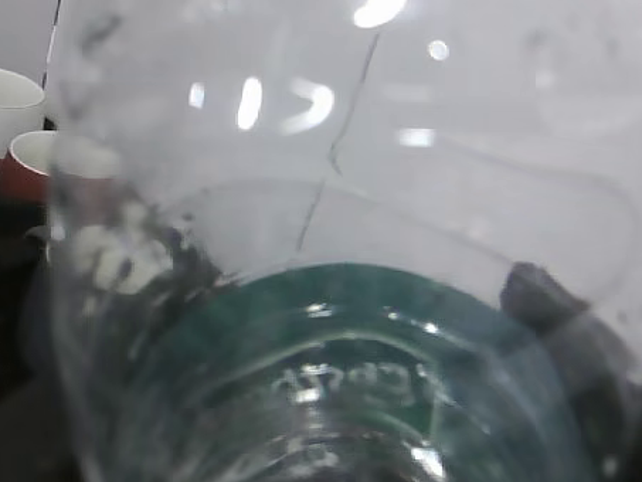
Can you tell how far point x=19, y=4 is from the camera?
24.2in

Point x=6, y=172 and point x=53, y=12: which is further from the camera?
point x=53, y=12

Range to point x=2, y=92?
23.3in

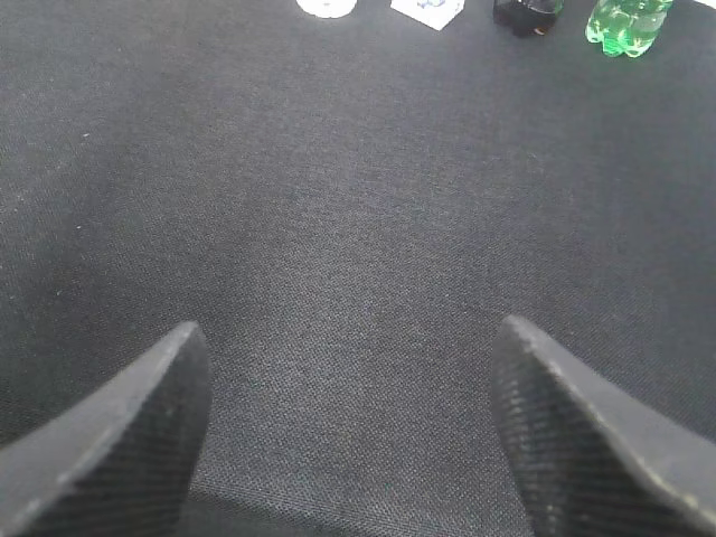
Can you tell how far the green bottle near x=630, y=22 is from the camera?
19.2in

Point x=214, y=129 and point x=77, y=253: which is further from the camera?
point x=214, y=129

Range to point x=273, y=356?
11.4in

